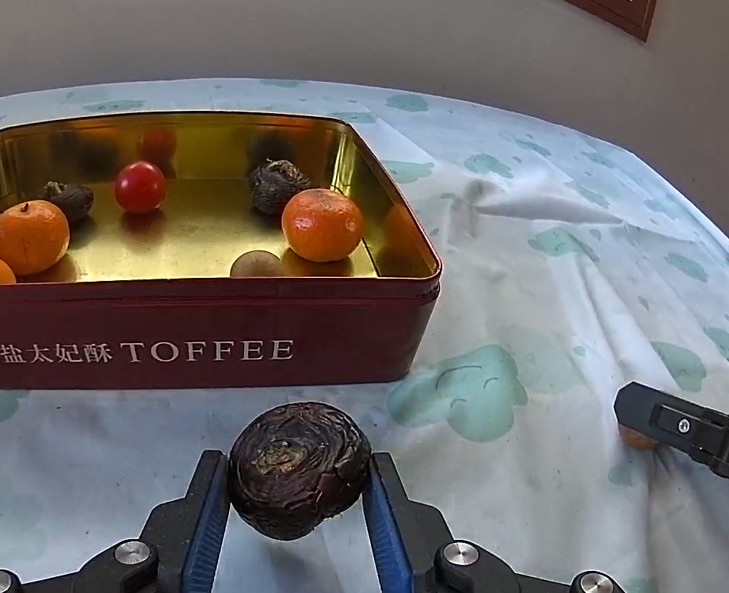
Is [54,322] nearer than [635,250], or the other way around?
[54,322]

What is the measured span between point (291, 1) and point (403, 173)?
0.394 m

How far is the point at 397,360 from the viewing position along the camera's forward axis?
0.593ft

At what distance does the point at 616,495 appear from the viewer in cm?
16.1

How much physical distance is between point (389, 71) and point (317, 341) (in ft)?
2.034

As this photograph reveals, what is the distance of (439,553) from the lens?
0.077m

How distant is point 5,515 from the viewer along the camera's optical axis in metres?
0.104

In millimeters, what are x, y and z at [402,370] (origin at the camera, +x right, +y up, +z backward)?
(16, -30, -187)

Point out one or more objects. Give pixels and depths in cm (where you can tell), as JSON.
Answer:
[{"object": "small brown longan", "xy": [256, 266]}, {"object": "dark wrinkled fruit", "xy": [298, 471], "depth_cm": 10.3}, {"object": "red tomato", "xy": [139, 186], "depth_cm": 23.4}, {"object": "red TOFFEE tin", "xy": [149, 345], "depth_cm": 14.5}]

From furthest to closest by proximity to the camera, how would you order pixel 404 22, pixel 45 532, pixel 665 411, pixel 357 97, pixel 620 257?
pixel 404 22 → pixel 357 97 → pixel 620 257 → pixel 665 411 → pixel 45 532

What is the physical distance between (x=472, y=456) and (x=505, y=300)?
0.359ft

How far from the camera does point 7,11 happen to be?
42.0 centimetres

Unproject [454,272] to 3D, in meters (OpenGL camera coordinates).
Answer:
(0.049, 0.014, -0.251)

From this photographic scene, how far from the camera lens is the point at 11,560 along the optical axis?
0.307 feet

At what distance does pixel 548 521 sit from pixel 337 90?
0.517m

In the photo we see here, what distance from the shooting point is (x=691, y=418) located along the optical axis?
142 millimetres

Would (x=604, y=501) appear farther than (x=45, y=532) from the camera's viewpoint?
Yes

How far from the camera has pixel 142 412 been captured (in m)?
0.150
